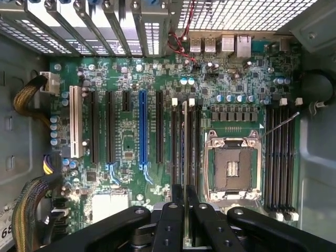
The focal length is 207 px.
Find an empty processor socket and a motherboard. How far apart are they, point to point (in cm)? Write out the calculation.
Empty processor socket: pixel (232, 165), depth ~ 26.9 cm
Motherboard: pixel (126, 147), depth ~ 26.4 cm
Difference in the image plane ~ 13.9 cm
Depth difference = 26.9 - 26.4 = 0.5 cm
Straight-line distance = sqrt(difference in the image plane**2 + depth difference**2) = sqrt(13.9**2 + 0.5**2) = 13.9 cm
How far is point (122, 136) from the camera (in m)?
0.263
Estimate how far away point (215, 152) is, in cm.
26.7
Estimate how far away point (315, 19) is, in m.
0.183
